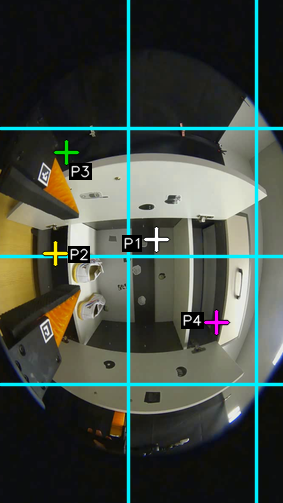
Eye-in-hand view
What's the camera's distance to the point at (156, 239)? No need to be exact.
Roughly 68 centimeters from the viewpoint.

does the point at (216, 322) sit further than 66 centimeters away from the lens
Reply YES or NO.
NO.

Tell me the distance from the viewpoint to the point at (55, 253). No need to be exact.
52 centimeters from the camera.

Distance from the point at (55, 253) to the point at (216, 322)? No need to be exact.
Best guess: 86 centimeters.

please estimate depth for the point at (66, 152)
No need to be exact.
71 centimeters.

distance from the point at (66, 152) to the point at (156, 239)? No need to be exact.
About 105 centimeters.

